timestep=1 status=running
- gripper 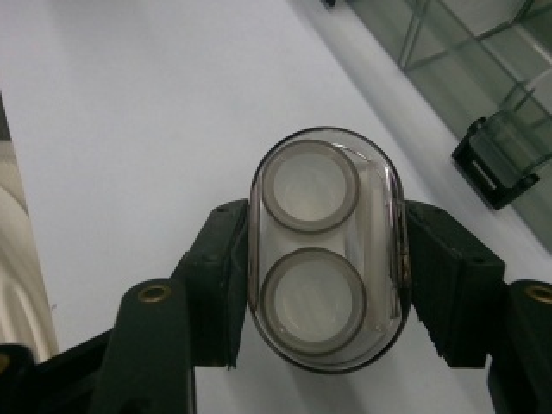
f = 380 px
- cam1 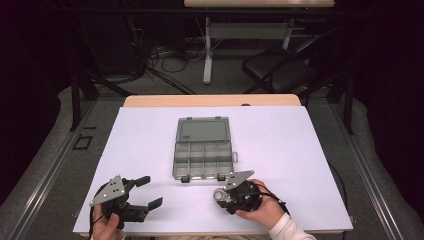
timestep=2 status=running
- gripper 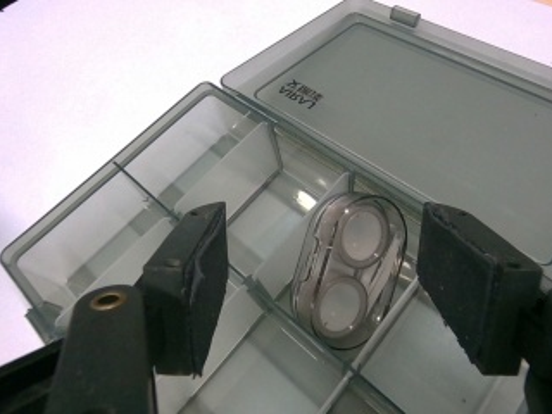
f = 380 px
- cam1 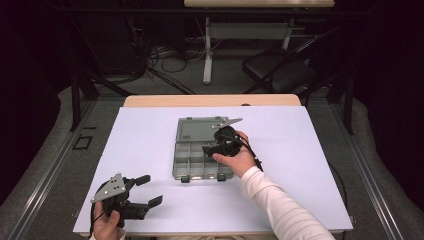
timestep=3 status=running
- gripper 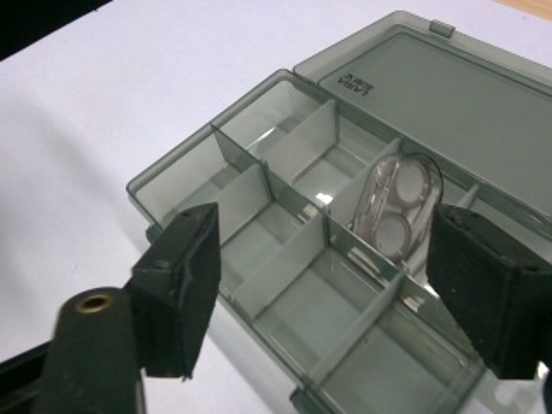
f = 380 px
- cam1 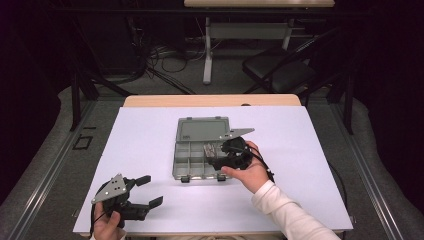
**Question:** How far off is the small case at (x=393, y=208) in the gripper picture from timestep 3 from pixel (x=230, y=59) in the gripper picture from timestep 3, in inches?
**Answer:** about 8.4 inches

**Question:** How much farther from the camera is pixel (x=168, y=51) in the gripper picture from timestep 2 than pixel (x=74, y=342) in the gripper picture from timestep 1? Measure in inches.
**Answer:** 6.2 inches

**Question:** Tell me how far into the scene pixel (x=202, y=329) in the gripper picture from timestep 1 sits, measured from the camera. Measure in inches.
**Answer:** about 2.8 inches

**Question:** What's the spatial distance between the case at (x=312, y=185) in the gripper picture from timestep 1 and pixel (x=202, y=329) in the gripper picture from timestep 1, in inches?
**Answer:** about 1.5 inches

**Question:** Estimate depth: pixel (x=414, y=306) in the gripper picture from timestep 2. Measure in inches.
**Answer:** about 6.6 inches

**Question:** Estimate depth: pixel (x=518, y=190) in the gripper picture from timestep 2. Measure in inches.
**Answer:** about 7.2 inches

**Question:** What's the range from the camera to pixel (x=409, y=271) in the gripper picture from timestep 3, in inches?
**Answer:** about 6.9 inches

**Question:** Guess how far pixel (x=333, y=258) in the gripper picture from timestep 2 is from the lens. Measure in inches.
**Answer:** about 5.9 inches

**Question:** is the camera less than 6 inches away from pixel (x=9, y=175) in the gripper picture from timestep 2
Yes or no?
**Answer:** no

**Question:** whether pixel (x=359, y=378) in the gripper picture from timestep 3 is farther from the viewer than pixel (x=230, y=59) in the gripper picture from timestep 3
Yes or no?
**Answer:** no

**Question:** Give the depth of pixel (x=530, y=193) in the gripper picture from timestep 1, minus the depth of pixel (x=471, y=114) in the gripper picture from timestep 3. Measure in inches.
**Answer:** -5.3 inches

